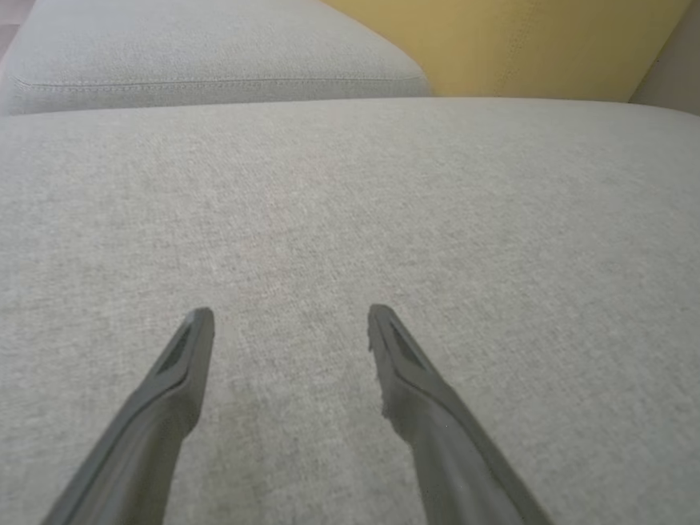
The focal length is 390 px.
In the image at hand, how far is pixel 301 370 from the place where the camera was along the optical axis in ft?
0.373

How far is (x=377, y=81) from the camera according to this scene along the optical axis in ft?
1.718

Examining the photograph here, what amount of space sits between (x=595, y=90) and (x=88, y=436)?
72.5 cm

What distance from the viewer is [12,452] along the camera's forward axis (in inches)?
3.12

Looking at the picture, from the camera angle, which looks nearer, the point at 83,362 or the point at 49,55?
the point at 83,362

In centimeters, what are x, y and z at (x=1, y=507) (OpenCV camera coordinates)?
(-7.7, 5.5, 7.1)

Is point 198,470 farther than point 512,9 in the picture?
No

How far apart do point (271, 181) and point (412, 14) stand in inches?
23.61

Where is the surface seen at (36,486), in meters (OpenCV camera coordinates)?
(-0.072, 0.052, 0.076)

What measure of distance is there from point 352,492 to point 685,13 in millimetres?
794

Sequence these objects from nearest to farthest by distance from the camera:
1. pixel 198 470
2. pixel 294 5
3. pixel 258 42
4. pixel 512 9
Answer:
pixel 198 470, pixel 258 42, pixel 512 9, pixel 294 5

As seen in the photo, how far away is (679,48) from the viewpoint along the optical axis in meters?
0.625

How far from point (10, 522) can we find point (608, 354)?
7.10 inches

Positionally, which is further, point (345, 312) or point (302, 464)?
point (345, 312)

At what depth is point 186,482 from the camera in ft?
0.279

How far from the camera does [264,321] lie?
124mm

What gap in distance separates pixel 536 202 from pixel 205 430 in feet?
0.624

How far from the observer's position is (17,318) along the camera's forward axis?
10.5 centimetres

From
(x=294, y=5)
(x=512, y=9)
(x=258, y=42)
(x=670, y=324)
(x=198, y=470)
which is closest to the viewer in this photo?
(x=198, y=470)

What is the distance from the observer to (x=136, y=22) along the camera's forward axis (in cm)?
44.6

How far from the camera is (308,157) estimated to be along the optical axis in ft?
0.702

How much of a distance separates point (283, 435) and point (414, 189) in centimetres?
14.1

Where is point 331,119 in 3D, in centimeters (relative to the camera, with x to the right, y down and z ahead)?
(-1.3, -9.7, 27.2)
